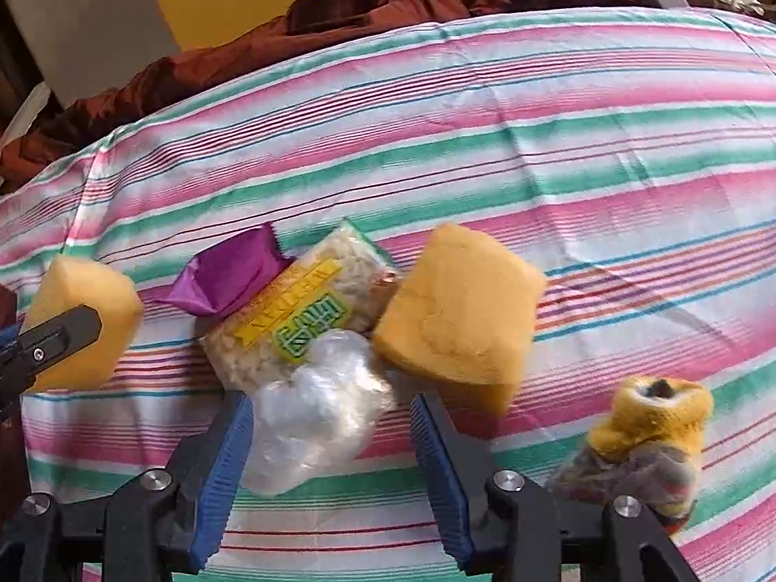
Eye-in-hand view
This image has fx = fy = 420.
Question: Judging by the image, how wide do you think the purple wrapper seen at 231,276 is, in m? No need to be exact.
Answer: 0.03 m

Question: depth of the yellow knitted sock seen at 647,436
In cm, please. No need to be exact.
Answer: 10 cm

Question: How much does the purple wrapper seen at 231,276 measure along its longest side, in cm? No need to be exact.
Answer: 6 cm

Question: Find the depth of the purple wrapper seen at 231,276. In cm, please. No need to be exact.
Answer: 19 cm

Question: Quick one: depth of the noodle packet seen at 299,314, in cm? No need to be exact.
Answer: 19 cm

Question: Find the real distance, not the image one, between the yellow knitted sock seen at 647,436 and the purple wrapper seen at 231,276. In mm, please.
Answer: 176 mm

